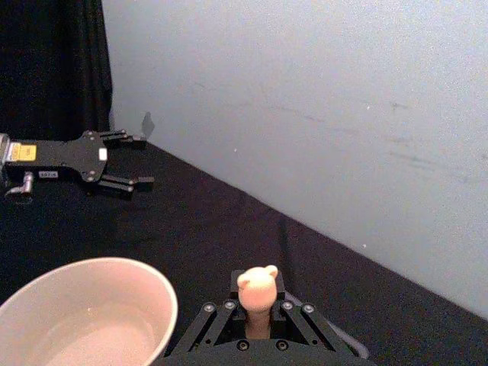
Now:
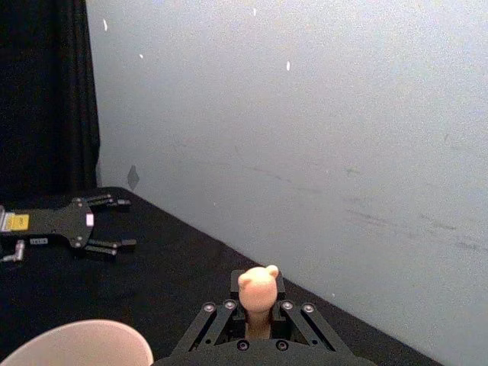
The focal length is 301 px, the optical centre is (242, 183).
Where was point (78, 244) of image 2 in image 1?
[90, 178]
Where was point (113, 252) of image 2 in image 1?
[130, 189]
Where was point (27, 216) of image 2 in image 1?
[34, 146]
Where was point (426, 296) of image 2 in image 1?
[475, 247]
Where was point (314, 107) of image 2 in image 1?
[358, 31]
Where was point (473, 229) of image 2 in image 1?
out of view
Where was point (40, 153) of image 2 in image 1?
[51, 99]
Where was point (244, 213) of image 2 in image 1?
[268, 159]
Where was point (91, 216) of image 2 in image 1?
[104, 150]
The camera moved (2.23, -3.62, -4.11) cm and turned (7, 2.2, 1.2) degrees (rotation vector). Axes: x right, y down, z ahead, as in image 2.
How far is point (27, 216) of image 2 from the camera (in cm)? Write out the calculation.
Same point in image 1: (34, 146)
Lens distortion: small
Without the rotation = (34, 146) rotated by (-7, -2.2, -1.2) degrees = (18, 187)
Shift in y = 187 - 216 = -29 px
Pixels from centre = 187 - 183 = 4 px
Depth = (focal length * move down - pixels from centre * move ahead) / shift = (301 * (-3.62) - 4 * (-4.11)) / (-29) = (-1089.62 - (-16.44)) / (-29) = -1073.18 / (-29) = 37.0 cm
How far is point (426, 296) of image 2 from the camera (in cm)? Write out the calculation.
Same point in image 1: (475, 247)
Lens distortion: small
Without the rotation = (475, 247) rotated by (-7, -2.2, -1.2) degrees = (466, 279)
Shift in x = 466 - 426 = 40 px
Pixels from centre = 466 - 242 = 224 px
Depth = (focal length * move right - pixels from centre * move ahead) / shift = (301 * 2.23 - 224 * (-4.11)) / 40 = (671.23 - (-920.64)) / 40 = 1591.87 / 40 = 39.8 cm
